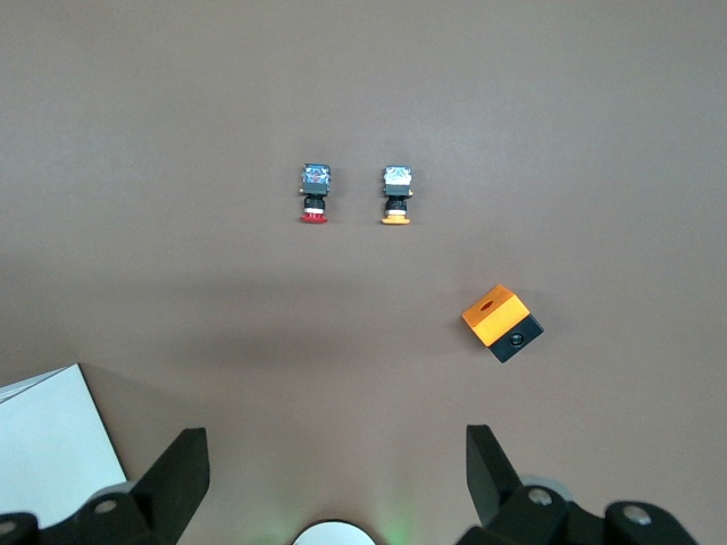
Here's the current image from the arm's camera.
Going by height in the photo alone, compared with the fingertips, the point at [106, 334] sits higher.
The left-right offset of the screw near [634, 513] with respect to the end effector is 7 cm to the right.
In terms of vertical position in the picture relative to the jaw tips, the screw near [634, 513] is further down.
